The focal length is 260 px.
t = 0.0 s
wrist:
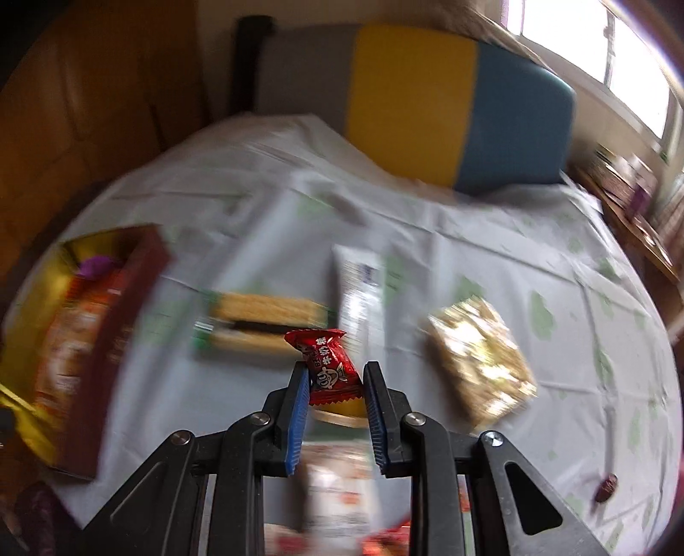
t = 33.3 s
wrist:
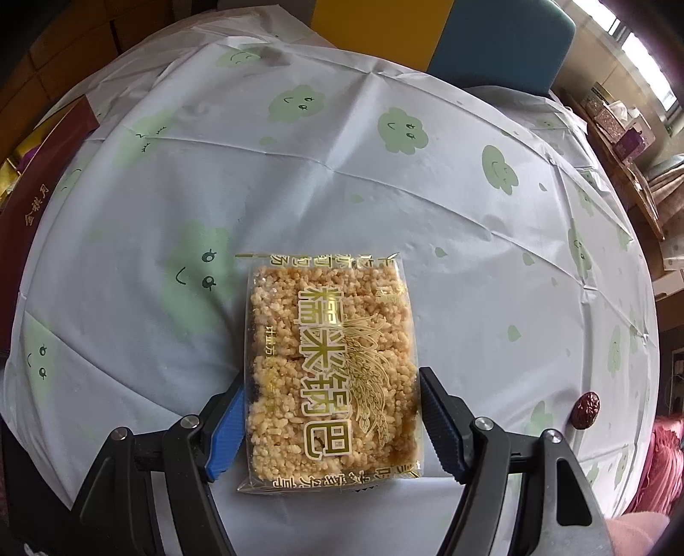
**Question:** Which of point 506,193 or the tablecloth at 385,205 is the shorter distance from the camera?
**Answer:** tablecloth at 385,205

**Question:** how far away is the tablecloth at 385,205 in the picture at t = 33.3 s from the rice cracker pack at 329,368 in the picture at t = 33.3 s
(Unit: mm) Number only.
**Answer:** 106

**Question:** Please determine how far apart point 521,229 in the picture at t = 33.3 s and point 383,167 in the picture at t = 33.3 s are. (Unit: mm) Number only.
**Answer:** 122

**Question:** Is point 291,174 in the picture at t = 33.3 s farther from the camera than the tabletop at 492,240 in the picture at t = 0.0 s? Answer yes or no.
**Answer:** No

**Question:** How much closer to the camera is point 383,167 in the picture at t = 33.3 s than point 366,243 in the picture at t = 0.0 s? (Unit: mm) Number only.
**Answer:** 114

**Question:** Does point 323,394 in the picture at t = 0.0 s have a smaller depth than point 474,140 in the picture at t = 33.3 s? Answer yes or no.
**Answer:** Yes

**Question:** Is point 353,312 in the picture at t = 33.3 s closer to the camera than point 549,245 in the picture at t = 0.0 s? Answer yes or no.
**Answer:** Yes

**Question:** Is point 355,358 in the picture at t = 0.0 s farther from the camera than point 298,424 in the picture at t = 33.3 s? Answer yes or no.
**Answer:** Yes

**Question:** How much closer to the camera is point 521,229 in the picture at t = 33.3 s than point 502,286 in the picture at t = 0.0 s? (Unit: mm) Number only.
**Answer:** 83

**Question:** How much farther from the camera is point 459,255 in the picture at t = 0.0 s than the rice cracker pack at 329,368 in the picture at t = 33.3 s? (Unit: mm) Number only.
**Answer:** 177

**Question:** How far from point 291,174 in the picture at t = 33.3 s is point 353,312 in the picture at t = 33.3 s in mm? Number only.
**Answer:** 99

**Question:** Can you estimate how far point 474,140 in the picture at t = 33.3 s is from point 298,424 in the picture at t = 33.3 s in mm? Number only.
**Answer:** 269

